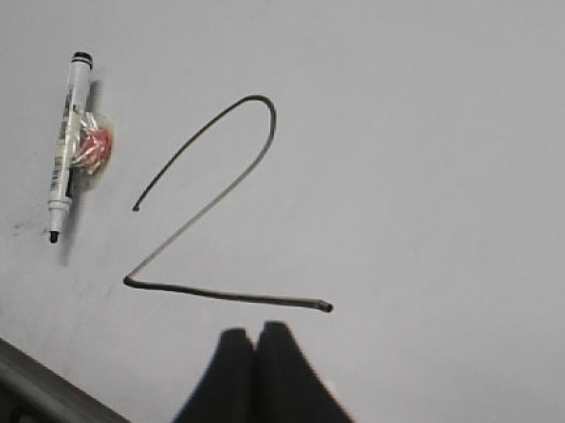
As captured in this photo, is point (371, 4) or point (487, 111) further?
point (371, 4)

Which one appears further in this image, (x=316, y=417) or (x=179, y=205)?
(x=179, y=205)

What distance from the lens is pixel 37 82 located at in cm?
50.4

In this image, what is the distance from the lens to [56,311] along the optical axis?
1.340 ft

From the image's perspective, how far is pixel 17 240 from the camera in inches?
18.00

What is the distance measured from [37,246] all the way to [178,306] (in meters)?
0.144

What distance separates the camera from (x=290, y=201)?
0.339 metres

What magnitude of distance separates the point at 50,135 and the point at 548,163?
354mm

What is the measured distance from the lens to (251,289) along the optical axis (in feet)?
1.100

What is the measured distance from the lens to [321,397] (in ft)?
0.289

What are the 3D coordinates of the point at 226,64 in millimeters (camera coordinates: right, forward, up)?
(-35, 397, 92)

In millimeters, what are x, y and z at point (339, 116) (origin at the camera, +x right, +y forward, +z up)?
(30, 338, 50)

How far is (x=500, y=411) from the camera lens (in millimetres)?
255

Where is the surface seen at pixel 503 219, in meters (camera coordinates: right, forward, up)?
(0.093, 0.275, -0.003)

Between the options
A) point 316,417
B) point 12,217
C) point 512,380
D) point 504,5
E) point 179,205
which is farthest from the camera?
point 12,217

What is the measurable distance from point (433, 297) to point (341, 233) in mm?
57

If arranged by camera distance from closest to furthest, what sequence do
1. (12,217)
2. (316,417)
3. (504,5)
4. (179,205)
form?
(316,417), (504,5), (179,205), (12,217)

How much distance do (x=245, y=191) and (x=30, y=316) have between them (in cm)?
17.7

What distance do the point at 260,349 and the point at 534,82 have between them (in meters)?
0.230

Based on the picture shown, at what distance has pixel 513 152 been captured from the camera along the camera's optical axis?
28.2 centimetres

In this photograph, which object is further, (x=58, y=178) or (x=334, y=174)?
(x=58, y=178)

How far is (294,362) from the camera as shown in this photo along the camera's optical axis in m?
0.098
